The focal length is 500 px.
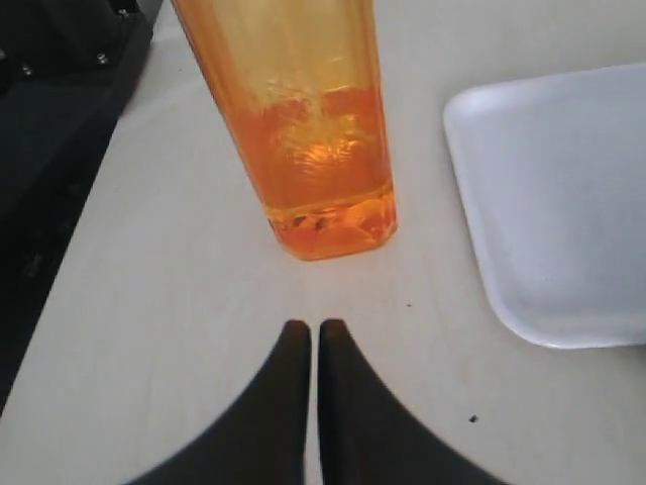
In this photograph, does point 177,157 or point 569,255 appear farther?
point 177,157

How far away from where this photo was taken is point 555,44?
37.6 centimetres

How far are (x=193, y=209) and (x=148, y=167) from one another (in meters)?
0.065

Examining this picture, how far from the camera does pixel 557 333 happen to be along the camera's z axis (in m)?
0.236

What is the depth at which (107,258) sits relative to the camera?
12.50 inches

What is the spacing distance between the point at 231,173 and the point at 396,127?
11.8cm

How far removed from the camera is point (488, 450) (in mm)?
212

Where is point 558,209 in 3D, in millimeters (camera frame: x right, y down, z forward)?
(132, -6, 280)

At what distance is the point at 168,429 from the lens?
24.2 cm

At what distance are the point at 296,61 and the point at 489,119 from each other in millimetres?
187

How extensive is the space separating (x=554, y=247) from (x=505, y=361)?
0.071 m

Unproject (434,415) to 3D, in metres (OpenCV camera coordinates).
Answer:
(0.050, 0.087, 0.224)

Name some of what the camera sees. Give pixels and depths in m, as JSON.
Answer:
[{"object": "white tray", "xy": [565, 201], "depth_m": 0.283}, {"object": "orange soap bottle", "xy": [313, 132], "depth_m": 0.220}, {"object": "pale table", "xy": [171, 332], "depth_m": 0.275}]

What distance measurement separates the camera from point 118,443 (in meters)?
0.243

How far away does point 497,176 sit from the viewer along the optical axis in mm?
302

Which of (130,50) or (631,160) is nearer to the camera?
(631,160)

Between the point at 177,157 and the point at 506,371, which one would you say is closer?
the point at 506,371

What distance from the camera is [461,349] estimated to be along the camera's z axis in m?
0.241
